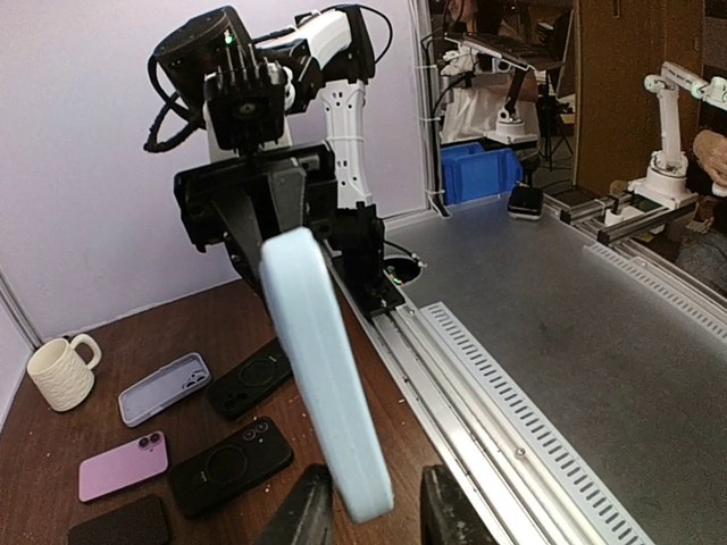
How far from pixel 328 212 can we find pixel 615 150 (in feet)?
9.517

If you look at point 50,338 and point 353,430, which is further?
point 50,338

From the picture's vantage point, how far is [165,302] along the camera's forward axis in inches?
29.45

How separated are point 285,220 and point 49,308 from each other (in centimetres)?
84.0

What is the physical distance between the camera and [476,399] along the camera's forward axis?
430mm

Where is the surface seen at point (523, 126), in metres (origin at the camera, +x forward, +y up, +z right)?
(1.250, 0.577, 0.545)

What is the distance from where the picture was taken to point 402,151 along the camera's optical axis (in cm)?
79.5

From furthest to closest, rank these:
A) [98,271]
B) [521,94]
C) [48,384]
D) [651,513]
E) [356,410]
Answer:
[521,94]
[98,271]
[48,384]
[651,513]
[356,410]

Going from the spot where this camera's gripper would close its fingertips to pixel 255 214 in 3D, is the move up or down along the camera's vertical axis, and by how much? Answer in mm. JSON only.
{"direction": "up", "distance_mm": 91}

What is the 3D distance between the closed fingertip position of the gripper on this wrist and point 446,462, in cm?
31.5

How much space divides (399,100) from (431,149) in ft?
0.427

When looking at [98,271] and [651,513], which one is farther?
[98,271]

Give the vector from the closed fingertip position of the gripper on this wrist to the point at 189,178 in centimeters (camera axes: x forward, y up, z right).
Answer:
(10.7, 11.4, -10.9)

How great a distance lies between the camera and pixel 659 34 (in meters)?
1.609

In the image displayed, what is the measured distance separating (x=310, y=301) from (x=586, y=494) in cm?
38.0

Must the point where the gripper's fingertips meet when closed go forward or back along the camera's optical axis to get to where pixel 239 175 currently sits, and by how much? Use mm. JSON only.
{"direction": "forward", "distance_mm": 109}

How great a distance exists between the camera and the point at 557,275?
60.5 cm

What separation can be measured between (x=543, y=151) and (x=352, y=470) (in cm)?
412.1

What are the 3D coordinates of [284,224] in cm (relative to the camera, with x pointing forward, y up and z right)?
(19.6, 3.2, -4.7)

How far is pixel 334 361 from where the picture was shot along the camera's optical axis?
75 mm

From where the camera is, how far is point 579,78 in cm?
236.5

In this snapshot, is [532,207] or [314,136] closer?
[314,136]

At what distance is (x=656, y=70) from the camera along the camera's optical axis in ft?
5.753

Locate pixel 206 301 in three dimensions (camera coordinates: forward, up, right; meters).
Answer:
(0.685, -0.033, -0.322)

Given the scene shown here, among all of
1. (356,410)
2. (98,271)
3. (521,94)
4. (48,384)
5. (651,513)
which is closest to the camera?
(356,410)

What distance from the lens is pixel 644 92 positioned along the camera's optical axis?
1.905m

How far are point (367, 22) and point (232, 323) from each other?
0.620m
